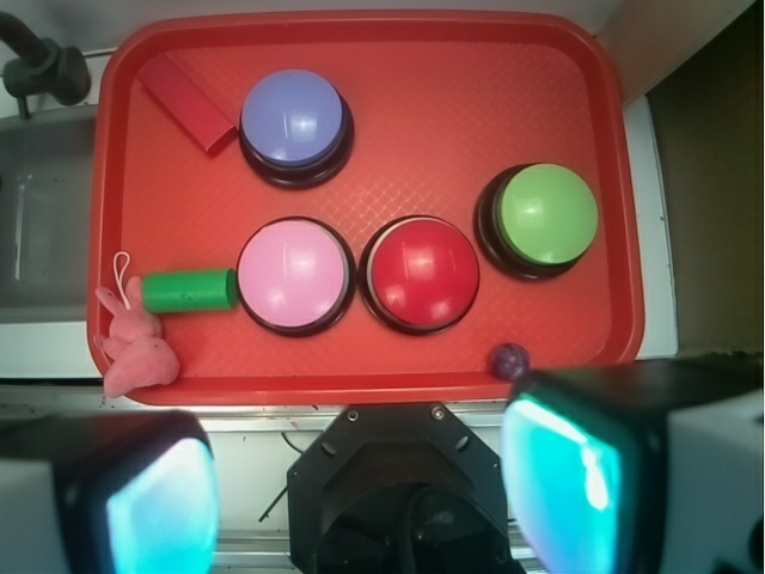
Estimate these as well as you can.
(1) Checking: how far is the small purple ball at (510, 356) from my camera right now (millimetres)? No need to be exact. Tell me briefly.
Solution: Somewhere near 281 millimeters.
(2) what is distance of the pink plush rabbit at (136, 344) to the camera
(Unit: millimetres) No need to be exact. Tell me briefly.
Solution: Around 251 millimeters.
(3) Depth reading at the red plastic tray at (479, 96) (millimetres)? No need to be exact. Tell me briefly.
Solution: About 309 millimeters.
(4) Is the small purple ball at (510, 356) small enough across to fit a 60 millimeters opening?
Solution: yep
